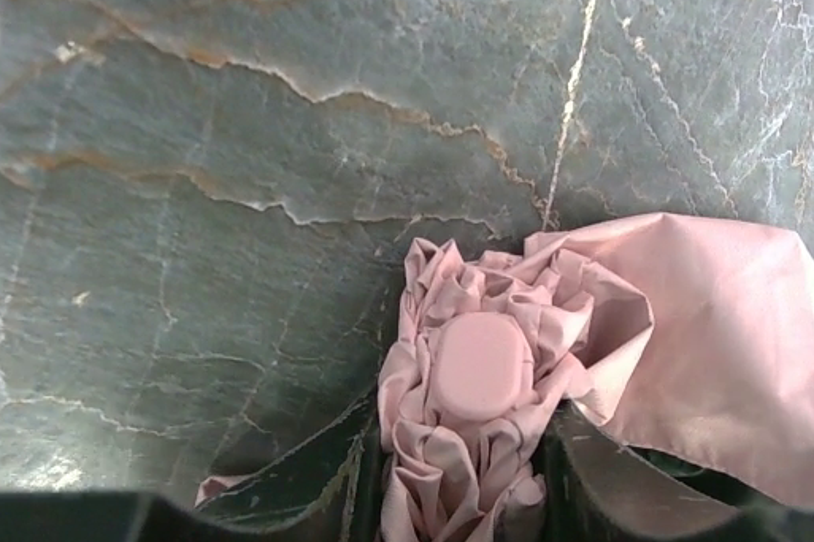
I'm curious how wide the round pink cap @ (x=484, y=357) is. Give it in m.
0.02 m
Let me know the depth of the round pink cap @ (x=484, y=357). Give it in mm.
110 mm
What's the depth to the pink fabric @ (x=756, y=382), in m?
0.12 m
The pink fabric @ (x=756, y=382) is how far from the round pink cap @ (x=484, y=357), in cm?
6 cm
